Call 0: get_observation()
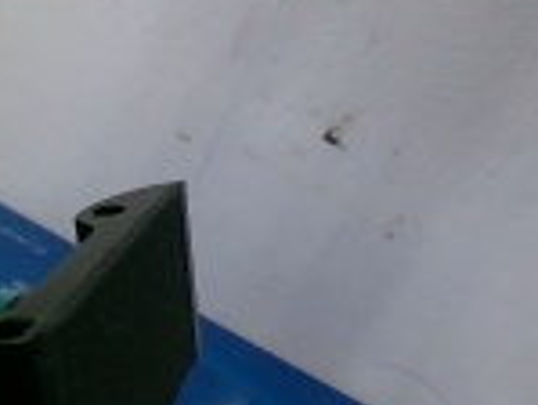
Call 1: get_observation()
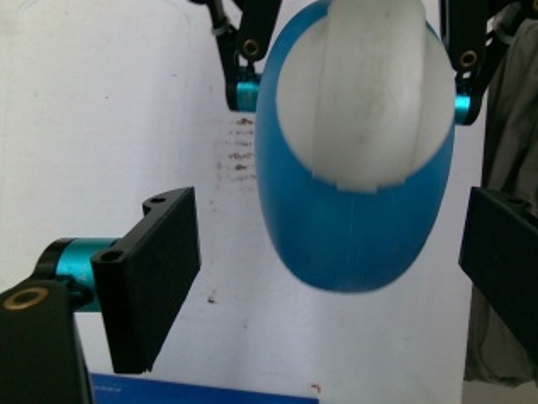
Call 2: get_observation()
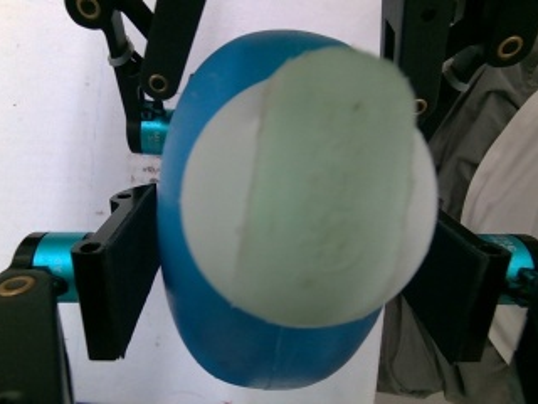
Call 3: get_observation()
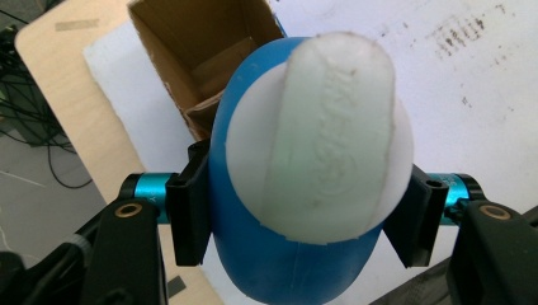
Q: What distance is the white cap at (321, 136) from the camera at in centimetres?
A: approximately 5.9 cm
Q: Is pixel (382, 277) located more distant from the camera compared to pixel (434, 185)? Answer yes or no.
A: yes
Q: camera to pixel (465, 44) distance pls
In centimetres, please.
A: approximately 35.9 cm
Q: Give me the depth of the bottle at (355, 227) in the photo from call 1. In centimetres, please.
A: approximately 9.5 cm
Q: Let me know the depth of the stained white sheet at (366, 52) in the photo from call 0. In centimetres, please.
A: approximately 29.3 cm
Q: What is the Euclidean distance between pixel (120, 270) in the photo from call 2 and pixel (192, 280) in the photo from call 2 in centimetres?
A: approximately 1.6 cm
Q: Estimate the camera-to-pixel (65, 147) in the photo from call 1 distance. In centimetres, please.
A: approximately 38.4 cm
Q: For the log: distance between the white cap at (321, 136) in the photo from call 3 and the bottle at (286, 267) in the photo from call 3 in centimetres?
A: approximately 4.7 cm
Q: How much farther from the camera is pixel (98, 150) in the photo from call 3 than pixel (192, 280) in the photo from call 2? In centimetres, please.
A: 30.5 cm
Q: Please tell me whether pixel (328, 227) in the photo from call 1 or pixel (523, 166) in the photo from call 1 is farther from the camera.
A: pixel (523, 166) in the photo from call 1
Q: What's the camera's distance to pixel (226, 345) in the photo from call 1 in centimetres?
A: approximately 37.0 cm
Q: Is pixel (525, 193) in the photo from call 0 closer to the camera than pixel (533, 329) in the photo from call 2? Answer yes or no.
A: no
